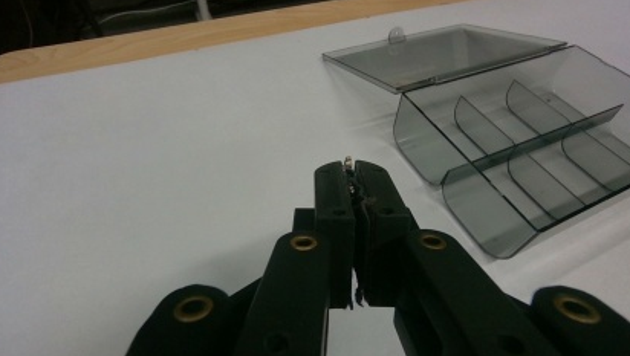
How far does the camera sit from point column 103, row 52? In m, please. About 0.357 metres
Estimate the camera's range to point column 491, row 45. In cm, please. About 36.0 centimetres
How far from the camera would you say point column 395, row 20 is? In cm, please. About 39.1 centimetres
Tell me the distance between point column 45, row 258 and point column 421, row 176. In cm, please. About 24.3 centimetres
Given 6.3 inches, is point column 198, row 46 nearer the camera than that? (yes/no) No
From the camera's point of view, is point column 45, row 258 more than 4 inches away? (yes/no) Yes
